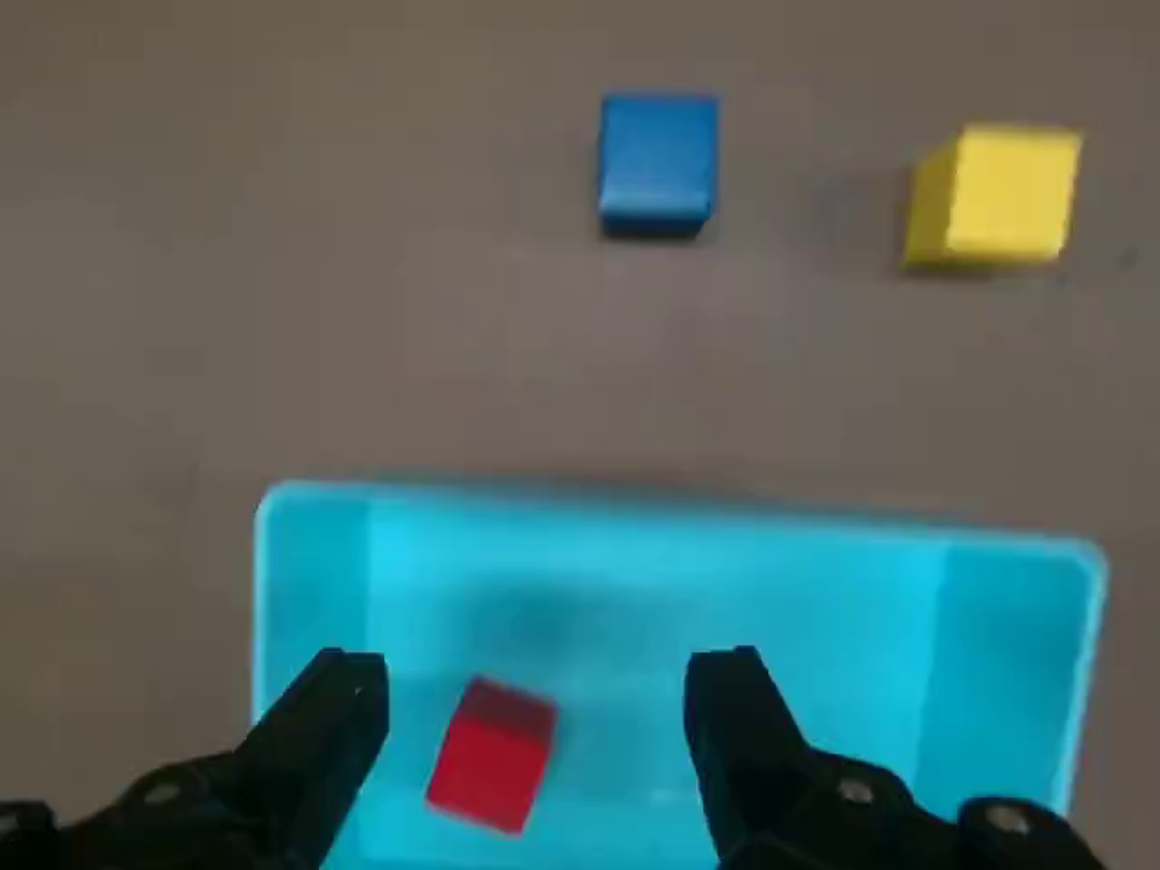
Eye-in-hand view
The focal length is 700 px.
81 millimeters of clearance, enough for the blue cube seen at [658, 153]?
yes
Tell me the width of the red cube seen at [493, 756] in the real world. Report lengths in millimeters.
48
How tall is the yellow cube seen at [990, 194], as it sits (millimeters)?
46
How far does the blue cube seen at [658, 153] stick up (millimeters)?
48
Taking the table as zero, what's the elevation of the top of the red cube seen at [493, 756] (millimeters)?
49
